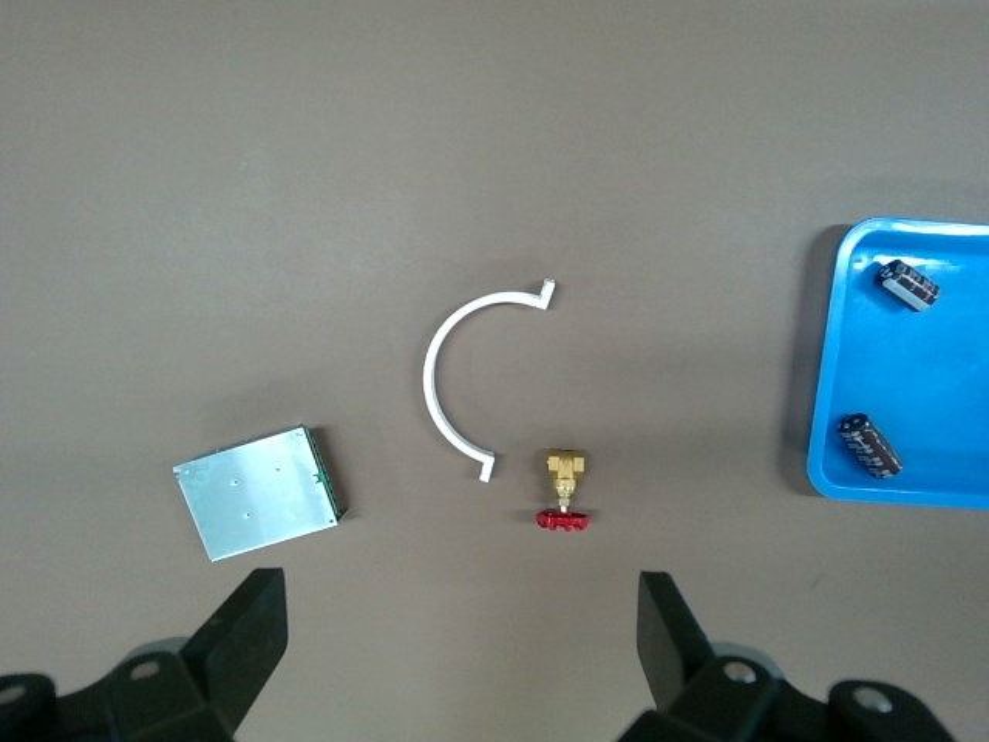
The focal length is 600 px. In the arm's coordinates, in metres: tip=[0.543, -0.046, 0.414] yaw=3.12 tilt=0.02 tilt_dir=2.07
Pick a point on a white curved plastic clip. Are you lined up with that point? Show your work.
White curved plastic clip: at (506, 297)
Where the gripper would land: (486, 397)
Offset right in the picture ≈ 0.020 m
Offset up in the picture ≈ 0.095 m
Picture right, in the arm's axes = (cos(yaw), sin(yaw)) = (cos(3.12), sin(3.12)) = (-1.000, 0.022)
Picture up, in the arm's axes = (-sin(yaw), cos(yaw)) = (-0.022, -1.000)
Move = offset right × picture right + offset up × picture up = 0.020 × (-1.000, 0.022) + 0.095 × (-0.022, -1.000) = (-0.022, -0.095) m
Goal = tip + move = (0.543, -0.046) + (-0.022, -0.095) = (0.521, -0.141) m
Distance to move = √((-0.022)² + (-0.095)²) = 0.098 m
Lined up (within 0.02 m)? 0.098 ≥ 0.02, so no
